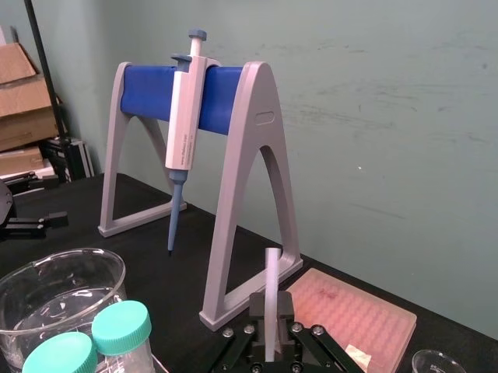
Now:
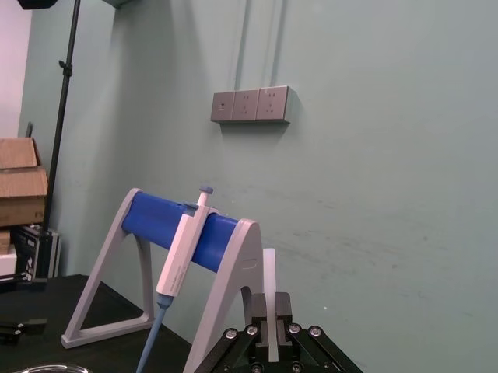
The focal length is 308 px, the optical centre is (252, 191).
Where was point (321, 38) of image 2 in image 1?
out of view
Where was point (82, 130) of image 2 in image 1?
[65, 22]
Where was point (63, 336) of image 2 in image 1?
[99, 227]
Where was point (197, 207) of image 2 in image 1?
[190, 59]
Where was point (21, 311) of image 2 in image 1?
[58, 211]
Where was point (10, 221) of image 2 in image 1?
[33, 136]
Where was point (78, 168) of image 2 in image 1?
[77, 68]
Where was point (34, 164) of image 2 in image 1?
[32, 73]
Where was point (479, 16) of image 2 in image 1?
out of view
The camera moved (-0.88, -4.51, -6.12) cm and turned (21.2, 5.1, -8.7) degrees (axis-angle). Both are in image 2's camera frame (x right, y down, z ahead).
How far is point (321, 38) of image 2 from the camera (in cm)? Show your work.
Match in image 1: out of view, so can't triangulate
Depth by eye ~ 75.5 cm
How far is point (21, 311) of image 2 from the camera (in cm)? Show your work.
Match in image 1: (58, 211)
Lens distortion: small
With the camera's turn undone = (58, 211) rotated by (-21.2, -5.1, 8.7) degrees = (-12, 301)
Parallax in x = -12 - 21 = -33 px
Pixels from centre = -12 - 252 = -264 px
Depth = (focal length * move right - pixels from centre * move ahead) / parallax = (308 * (-0.88) - (-264) * (-6.12)) / (-33) = (-271.04 - 1615.68) / (-33) = -1886.72 / (-33) = 57.2 cm
